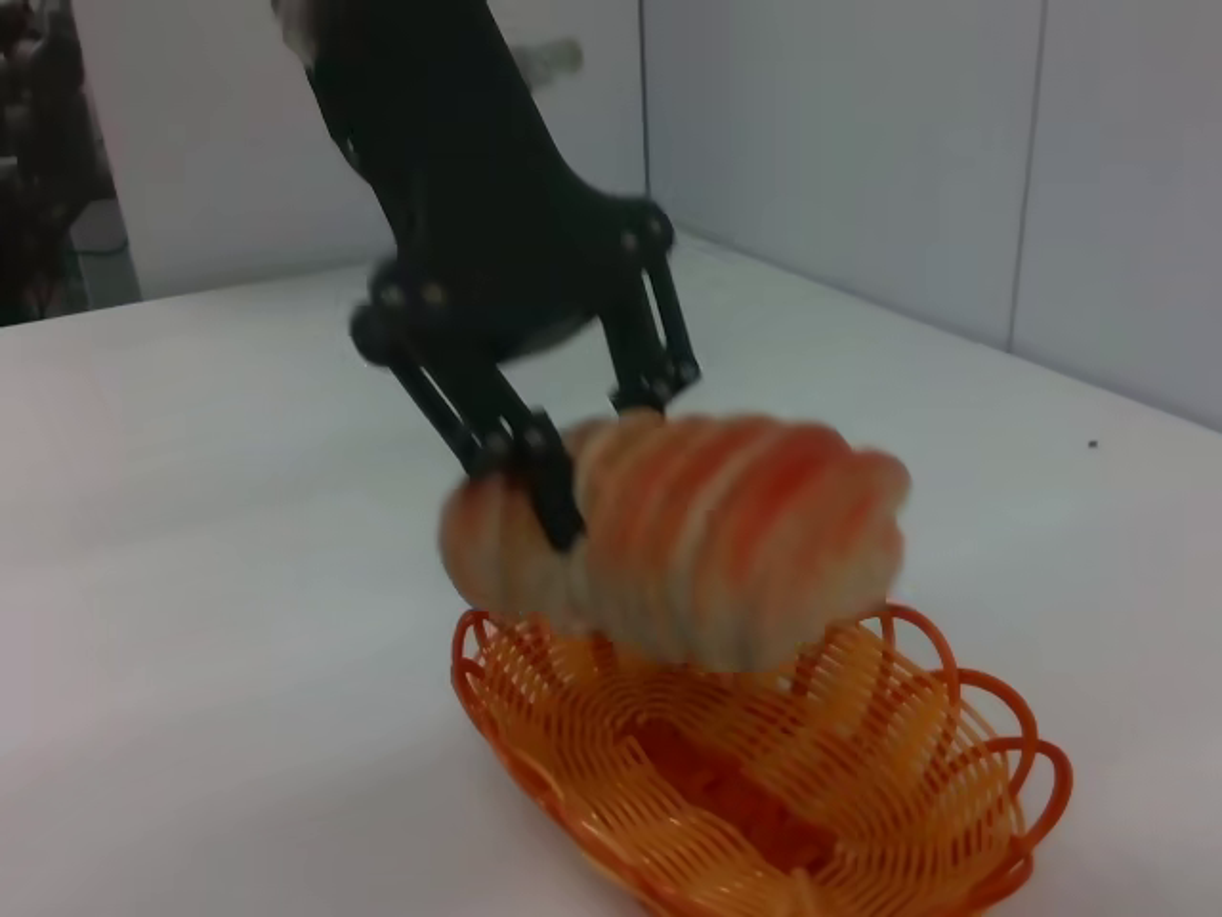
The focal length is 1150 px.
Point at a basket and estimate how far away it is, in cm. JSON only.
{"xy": [837, 784], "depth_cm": 31.2}
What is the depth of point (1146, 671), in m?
0.374
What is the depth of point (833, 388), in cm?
61.7
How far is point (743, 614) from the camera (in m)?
0.241
